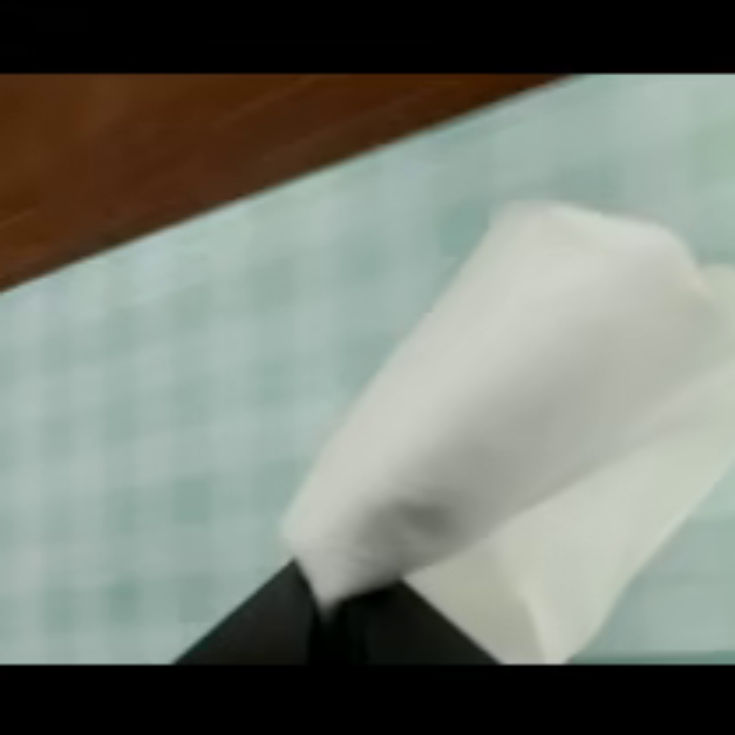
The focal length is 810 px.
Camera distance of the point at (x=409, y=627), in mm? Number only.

143

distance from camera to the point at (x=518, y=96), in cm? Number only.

53.9

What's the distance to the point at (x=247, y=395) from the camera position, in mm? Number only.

613

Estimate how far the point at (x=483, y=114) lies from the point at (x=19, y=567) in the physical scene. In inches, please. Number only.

21.7

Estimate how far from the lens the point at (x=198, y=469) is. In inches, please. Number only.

24.7

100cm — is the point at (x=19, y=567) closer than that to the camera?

Yes

